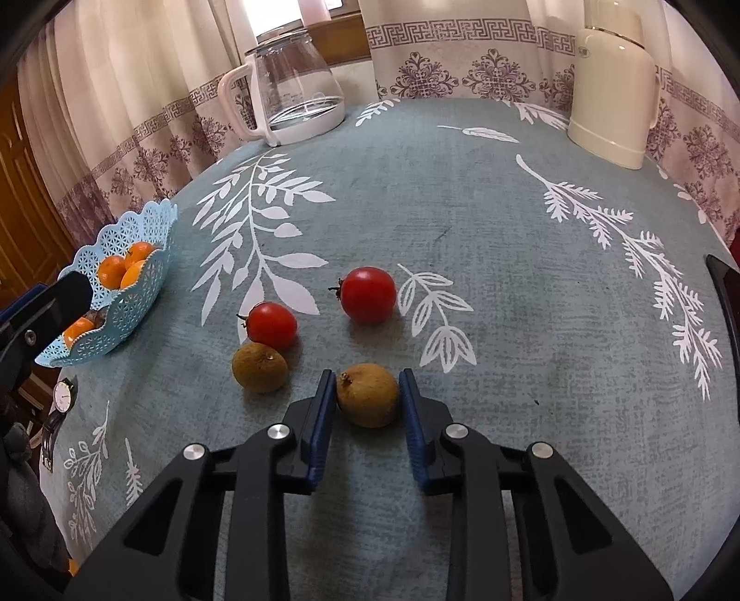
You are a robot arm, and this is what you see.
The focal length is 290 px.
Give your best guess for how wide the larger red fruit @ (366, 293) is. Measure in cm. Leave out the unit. 3
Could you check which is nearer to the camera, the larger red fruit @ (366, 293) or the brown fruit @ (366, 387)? brown fruit
